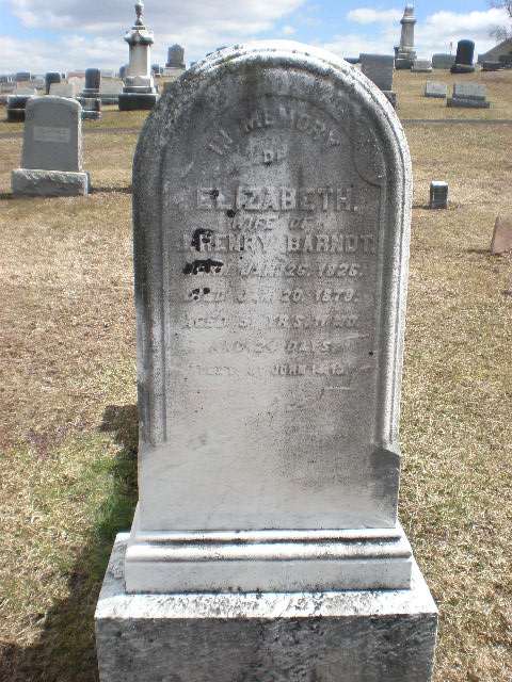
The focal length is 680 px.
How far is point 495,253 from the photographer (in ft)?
29.6

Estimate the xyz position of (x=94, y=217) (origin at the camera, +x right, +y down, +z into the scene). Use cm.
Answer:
(-249, -190, 1055)

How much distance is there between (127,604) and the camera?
2.48 metres

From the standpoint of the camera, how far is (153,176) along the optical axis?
2.19 metres

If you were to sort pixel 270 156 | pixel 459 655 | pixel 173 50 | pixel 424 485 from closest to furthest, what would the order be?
pixel 270 156 → pixel 459 655 → pixel 424 485 → pixel 173 50

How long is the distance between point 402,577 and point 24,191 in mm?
10669

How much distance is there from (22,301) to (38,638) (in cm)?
481

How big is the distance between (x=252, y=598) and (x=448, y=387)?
3.30m

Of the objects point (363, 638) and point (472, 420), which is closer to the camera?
point (363, 638)

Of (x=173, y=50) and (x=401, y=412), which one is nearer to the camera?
(x=401, y=412)

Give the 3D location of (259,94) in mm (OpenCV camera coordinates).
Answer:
(12, -769, 2129)

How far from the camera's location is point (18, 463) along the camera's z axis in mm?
4230

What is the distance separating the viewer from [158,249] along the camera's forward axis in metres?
2.26

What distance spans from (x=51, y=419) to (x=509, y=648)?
324cm

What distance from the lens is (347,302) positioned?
7.76 ft

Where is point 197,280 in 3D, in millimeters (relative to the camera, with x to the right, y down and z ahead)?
(-197, -204, 2314)

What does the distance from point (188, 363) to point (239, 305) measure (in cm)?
28

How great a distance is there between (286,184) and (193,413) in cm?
87

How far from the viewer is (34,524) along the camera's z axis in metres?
3.63

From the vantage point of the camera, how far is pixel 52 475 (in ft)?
13.4

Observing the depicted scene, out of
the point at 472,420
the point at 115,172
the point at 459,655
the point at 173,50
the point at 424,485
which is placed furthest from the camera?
the point at 173,50

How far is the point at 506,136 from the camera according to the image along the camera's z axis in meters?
16.9

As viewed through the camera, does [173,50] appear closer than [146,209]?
No
